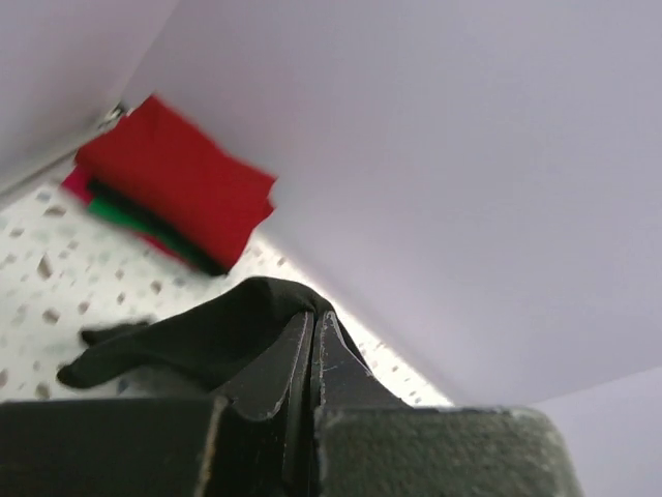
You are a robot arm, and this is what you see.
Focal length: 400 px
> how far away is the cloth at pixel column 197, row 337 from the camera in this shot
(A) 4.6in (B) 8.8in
(B)
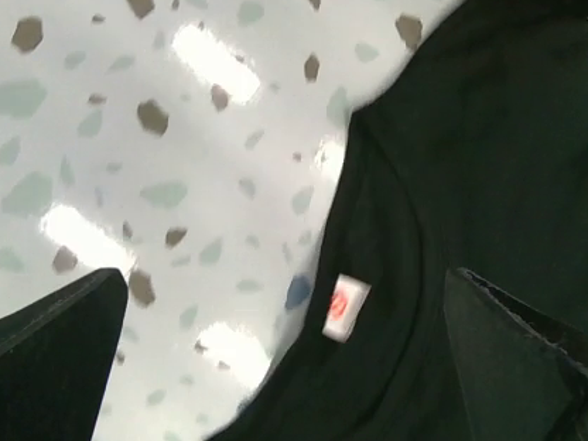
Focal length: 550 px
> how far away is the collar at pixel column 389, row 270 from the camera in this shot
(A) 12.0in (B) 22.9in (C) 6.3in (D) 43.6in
(A)
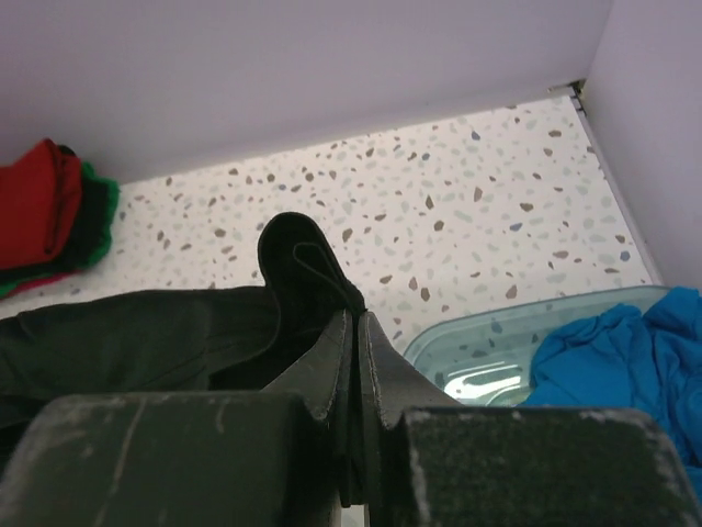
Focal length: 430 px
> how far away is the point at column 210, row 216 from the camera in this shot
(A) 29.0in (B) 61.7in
(A)
